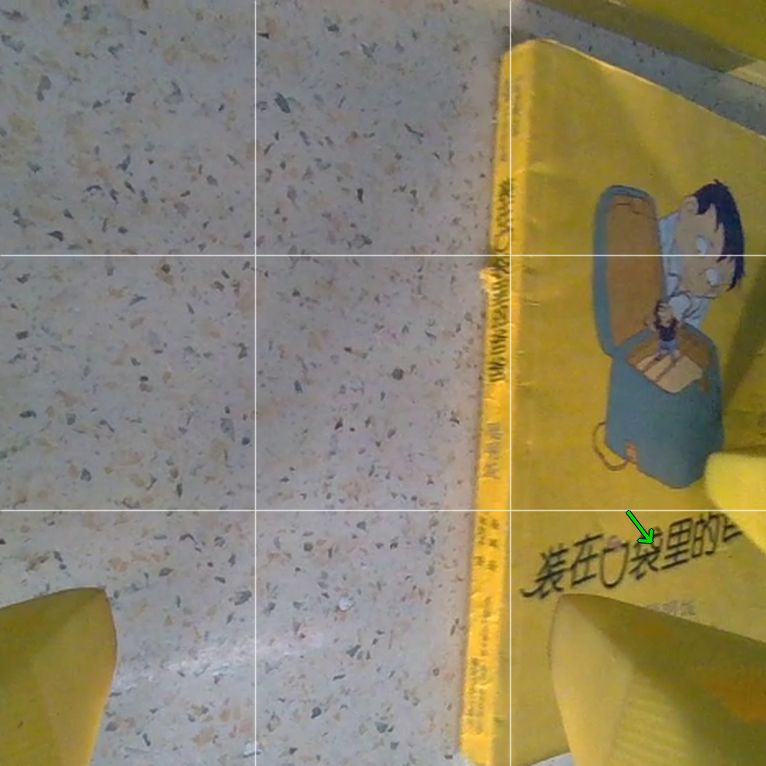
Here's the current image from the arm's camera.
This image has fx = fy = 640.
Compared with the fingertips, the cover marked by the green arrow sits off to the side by 10.5 cm to the right.
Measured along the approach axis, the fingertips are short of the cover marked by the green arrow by 9.9 cm.
